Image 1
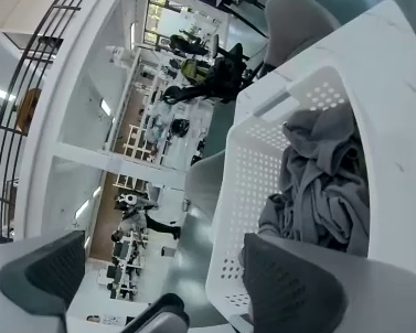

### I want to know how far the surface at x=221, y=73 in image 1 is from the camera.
1.59 meters.

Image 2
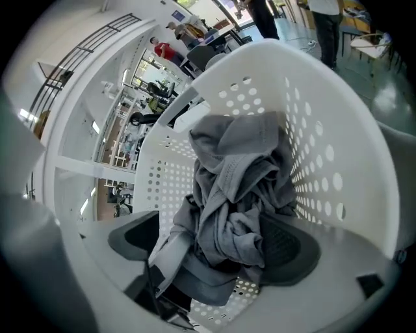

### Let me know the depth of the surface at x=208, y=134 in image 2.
0.13 meters.

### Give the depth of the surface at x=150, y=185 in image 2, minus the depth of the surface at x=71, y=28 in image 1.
-1.44 meters.

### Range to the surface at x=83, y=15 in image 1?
1.67 meters.

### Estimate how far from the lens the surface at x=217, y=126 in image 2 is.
0.13 meters.

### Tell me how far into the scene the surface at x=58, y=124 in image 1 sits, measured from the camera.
1.80 meters.

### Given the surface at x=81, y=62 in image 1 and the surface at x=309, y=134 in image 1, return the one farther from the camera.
The surface at x=81, y=62 in image 1.

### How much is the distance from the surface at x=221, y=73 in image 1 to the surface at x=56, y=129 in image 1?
2.45 meters.

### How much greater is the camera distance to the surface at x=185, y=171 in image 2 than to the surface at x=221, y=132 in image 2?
0.13 meters.

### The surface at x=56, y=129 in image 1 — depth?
1.80 meters.

